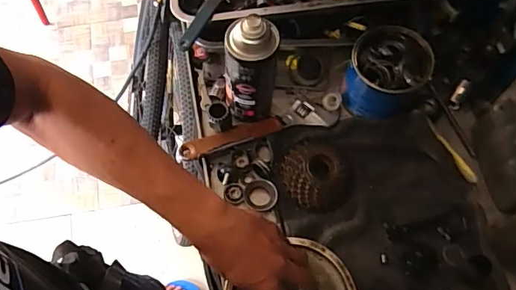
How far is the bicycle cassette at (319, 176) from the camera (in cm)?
60.1
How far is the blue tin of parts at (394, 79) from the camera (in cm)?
62.0
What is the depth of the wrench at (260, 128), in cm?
63.5
